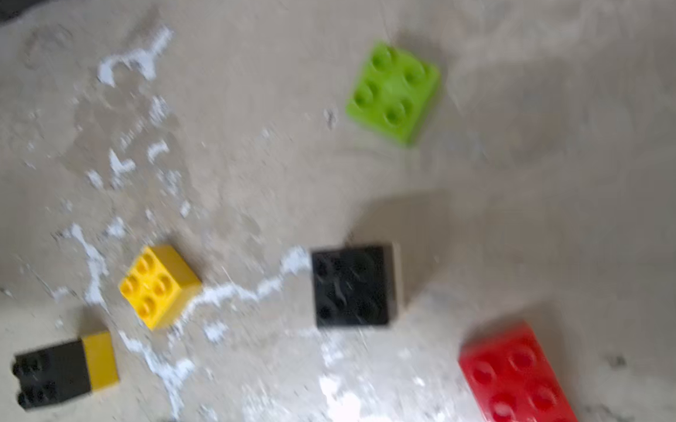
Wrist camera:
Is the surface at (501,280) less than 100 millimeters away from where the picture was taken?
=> Nope.
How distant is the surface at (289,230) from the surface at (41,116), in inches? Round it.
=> About 8 inches.
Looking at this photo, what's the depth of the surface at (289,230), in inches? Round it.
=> About 8 inches.
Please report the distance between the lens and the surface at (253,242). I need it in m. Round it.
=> About 0.22 meters.
